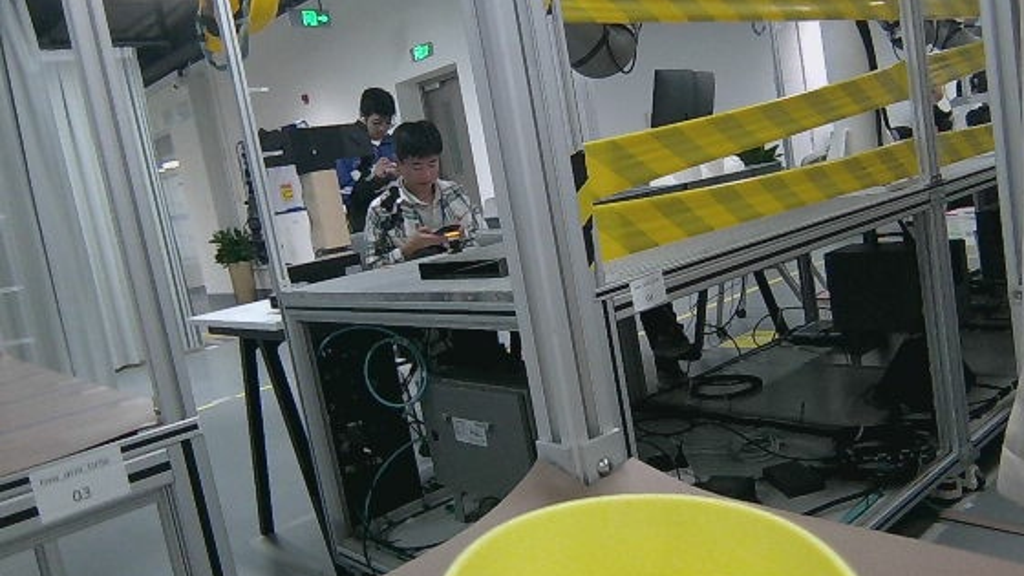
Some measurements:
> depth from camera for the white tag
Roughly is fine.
0.83 m.
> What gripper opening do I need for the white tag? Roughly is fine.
0.05 m.
